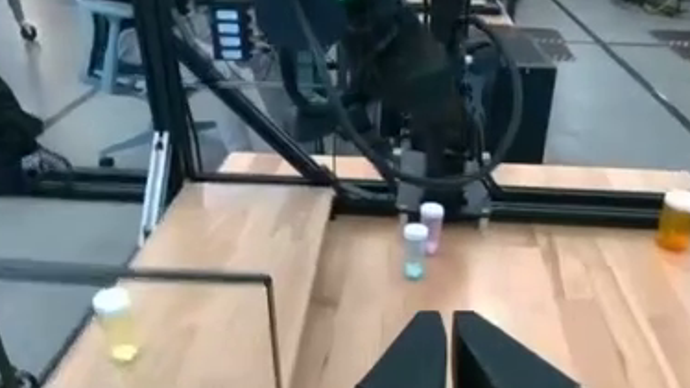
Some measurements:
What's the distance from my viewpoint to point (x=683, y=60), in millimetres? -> 4823mm
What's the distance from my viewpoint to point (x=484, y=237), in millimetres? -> 766mm
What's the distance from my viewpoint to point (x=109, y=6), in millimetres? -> 2669mm
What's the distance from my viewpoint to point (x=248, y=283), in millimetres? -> 380mm
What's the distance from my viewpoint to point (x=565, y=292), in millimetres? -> 656mm
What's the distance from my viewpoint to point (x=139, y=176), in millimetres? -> 907mm
